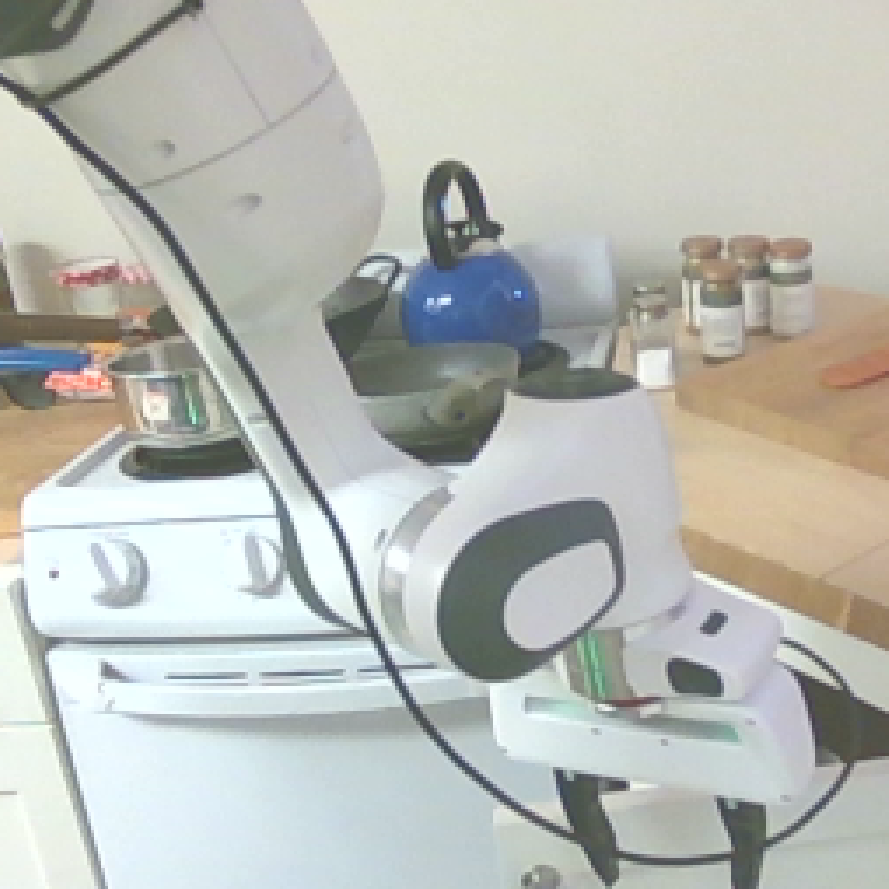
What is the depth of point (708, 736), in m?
0.773
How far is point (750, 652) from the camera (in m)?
0.734
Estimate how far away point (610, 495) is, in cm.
70.3
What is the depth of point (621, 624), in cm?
73.7
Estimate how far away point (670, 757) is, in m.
0.794
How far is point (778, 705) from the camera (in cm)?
74.6
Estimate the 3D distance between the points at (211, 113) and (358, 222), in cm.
7.6
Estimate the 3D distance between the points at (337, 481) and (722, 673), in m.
0.227
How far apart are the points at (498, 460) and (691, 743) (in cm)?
21.4
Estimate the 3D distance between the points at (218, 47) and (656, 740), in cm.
45.7
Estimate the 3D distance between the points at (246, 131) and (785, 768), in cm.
44.2
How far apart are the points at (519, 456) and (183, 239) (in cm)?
20.6
